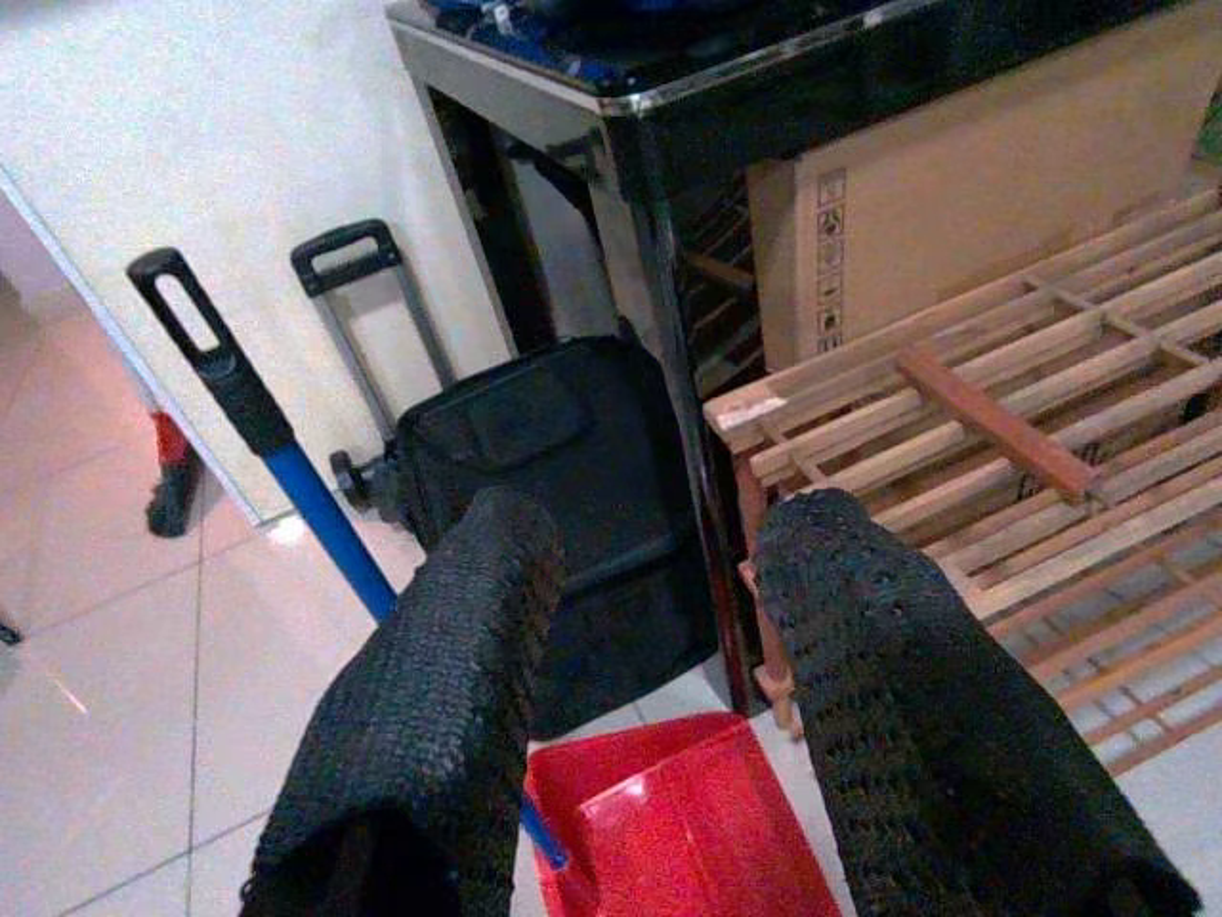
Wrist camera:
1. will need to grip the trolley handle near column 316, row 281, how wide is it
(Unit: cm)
7.2
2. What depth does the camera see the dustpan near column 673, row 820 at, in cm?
81.8
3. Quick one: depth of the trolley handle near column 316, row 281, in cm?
109.6
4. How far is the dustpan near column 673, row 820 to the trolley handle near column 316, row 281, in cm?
84.2
